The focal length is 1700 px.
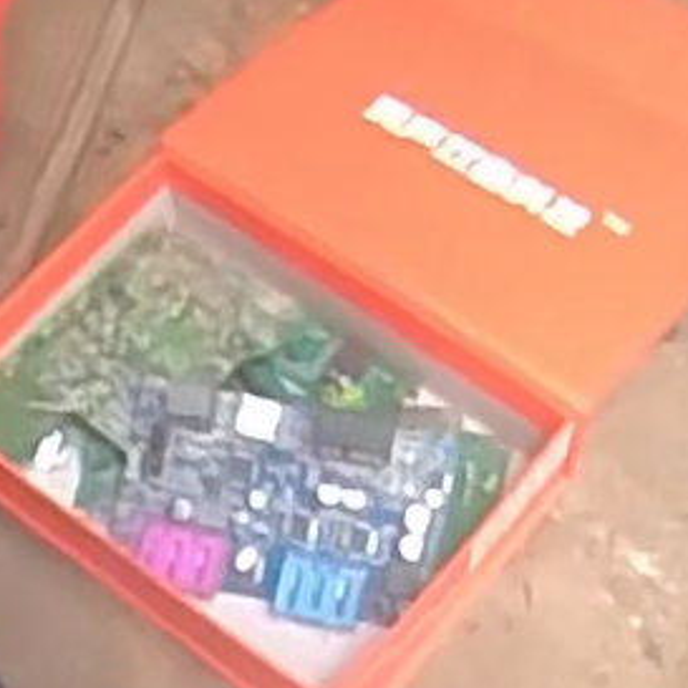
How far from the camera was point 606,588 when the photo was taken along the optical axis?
65.6 centimetres

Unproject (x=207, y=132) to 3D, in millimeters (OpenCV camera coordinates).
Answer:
(-58, -89, 725)

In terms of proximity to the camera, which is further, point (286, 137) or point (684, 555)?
point (286, 137)

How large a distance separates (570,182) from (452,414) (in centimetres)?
10.4

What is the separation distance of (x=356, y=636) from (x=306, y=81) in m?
0.245

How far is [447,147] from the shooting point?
71.1cm

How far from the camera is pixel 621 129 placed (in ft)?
2.300

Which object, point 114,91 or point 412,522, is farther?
point 114,91

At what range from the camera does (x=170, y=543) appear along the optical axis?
2.115 feet

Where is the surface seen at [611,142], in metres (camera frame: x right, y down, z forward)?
(0.107, -0.081, 0.699)

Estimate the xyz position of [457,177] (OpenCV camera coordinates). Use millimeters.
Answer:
(46, -68, 710)

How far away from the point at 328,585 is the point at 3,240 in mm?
225

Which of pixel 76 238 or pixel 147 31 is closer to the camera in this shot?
pixel 76 238

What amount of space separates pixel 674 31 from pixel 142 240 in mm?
235

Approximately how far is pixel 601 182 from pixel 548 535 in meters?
0.143

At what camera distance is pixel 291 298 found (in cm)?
69.0

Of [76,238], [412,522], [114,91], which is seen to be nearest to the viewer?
[412,522]

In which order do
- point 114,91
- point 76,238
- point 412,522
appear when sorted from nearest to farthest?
point 412,522, point 76,238, point 114,91

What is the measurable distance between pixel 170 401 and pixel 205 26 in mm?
232

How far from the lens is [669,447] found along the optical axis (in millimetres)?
682

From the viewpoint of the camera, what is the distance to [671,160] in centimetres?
69.4

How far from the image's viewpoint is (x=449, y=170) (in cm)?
71.1

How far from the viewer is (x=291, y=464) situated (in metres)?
0.652
